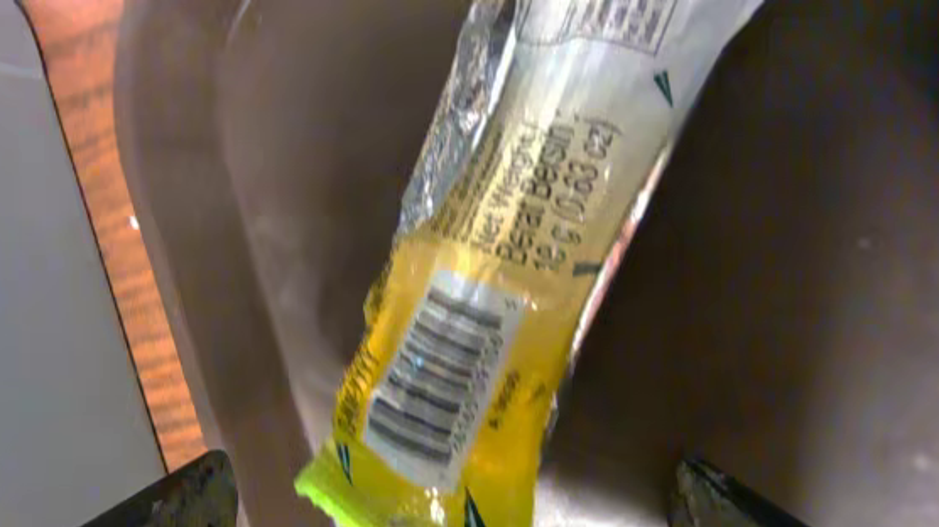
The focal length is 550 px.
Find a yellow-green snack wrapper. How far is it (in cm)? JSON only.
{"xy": [580, 73], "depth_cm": 7.6}
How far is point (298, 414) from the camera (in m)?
0.131
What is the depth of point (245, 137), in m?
0.128
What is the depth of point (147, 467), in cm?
14.3
